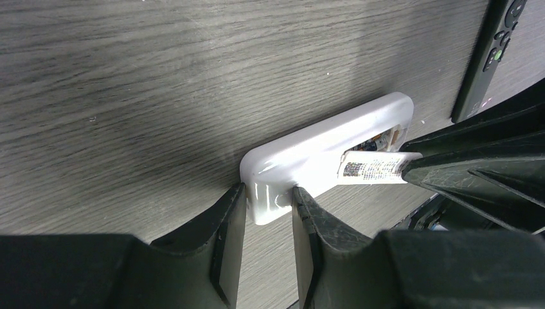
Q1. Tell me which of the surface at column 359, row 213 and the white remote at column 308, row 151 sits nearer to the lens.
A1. white remote at column 308, row 151

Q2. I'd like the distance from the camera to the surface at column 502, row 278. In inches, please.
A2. 1.2

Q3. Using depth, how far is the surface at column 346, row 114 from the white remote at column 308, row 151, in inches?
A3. 1.5

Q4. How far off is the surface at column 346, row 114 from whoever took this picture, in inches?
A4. 6.5

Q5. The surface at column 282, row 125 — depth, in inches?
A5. 5.9

